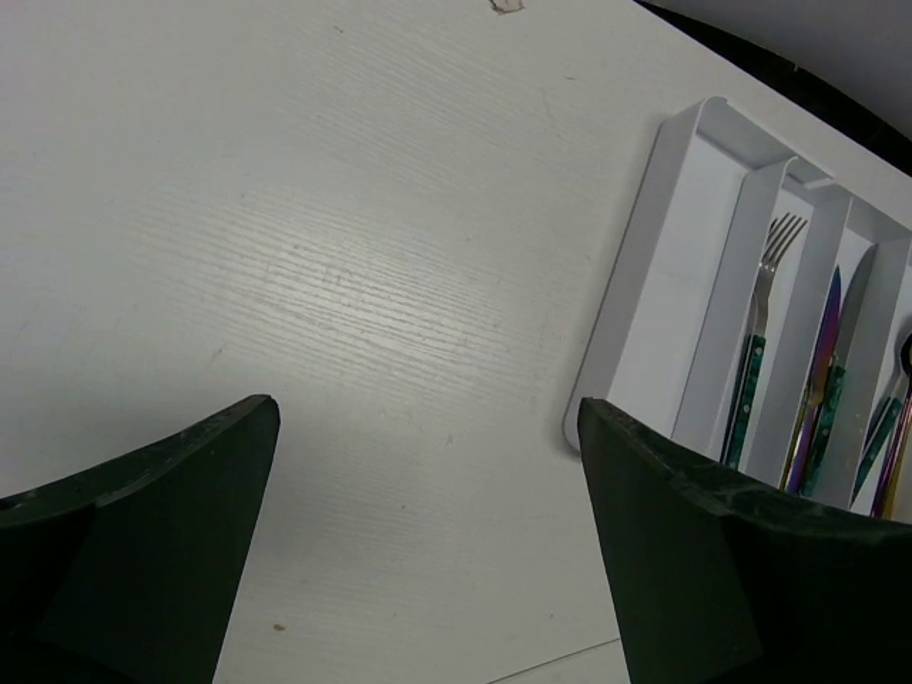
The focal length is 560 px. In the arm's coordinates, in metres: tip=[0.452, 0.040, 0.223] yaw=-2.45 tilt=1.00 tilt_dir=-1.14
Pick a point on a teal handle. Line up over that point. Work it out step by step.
Teal handle: at (748, 374)
Spot straight below the gripper: (317, 394)
Gap right in the image ≈ 0.326 m
Gap up in the image ≈ 0.013 m
Image right, in the arm's axes = (cos(yaw), sin(yaw)) = (cos(-2.45), sin(-2.45)) = (-0.770, -0.638)
Image up, in the arm's axes = (-sin(yaw), cos(yaw)) = (0.638, -0.770)
Move = gap right * image right + gap up * image up = 0.326 * (-0.770, -0.638) + 0.013 * (0.638, -0.770) = (-0.243, -0.218) m
New position = tip + move = (0.452, 0.040) + (-0.243, -0.218) = (0.209, -0.178) m
Length of the move = sqrt((-0.243)^2 + (-0.218)^2) = 0.326 m
Already lined up (within 0.02 m)? 0.326 >= 0.02, so no
